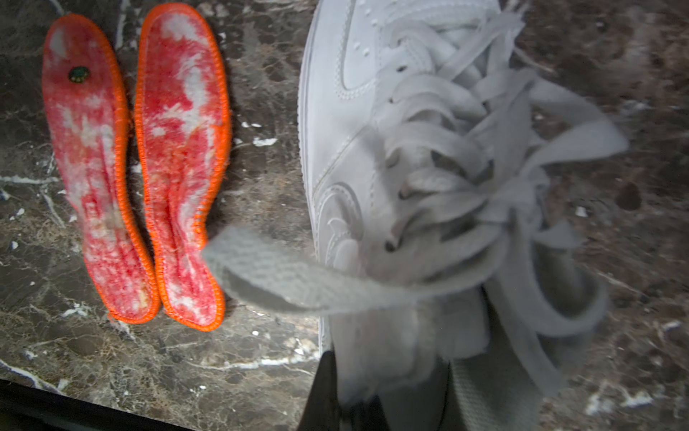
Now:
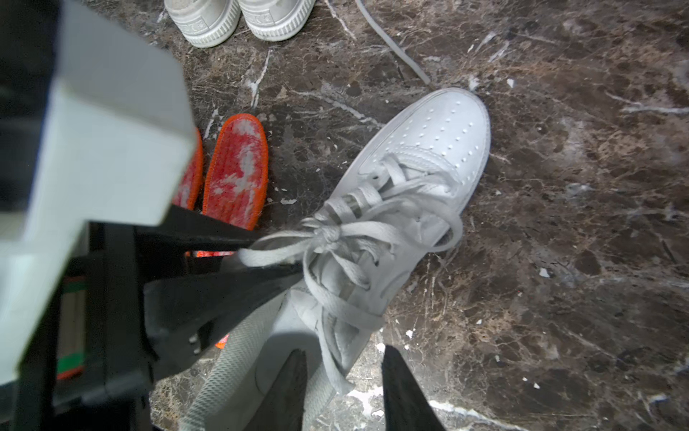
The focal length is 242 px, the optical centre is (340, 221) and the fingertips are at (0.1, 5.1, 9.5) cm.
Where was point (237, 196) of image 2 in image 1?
[189, 138]
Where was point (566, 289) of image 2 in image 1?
[601, 228]
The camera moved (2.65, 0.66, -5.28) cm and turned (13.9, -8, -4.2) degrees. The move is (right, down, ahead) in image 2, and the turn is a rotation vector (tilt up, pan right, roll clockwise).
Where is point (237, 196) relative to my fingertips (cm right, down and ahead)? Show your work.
In image 1: (189, 138)
Lens distortion: small
Corrected for the turn = (189, 138) rotated by (-13.9, 8, 4.2) degrees = (242, 195)
Disparity in x = 242 - 237 = 5 px, too small to triangulate
Estimated depth ≈ 26.1 cm
Right of the camera ≈ -11.2 cm
Down from the camera ≈ -2.5 cm
From the fingertips = (right, down, depth) - fingertips = (-11.2, -2.5, 26.1) - (0.1, 5.1, 9.5) = (-11.3, -7.6, 16.6) cm
Between the fingers? no
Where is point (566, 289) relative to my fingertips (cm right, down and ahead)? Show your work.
In image 1: (601, 228)
Lens distortion: small
Corrected for the turn = (601, 228) rotated by (-13.9, 8, 4.2) degrees = (702, 322)
Disparity in x = 702 - 566 = 136 px
Pixels from centre = 702 - 340 = 362 px
Depth = (focal length · move right - pixels from centre · move ahead) / disparity = (242 · 2.65 - 362 · (-5.28)) / 136 = (641.3 - (-1911.36)) / 136 = 2552.66 / 136 = 18.8 cm
Right of the camera ≈ 17.6 cm
Down from the camera ≈ 4.9 cm
From the fingertips = (right, down, depth) - fingertips = (17.6, 4.9, 18.8) - (0.1, 5.1, 9.5) = (17.5, -0.2, 9.3) cm
Between the fingers? no
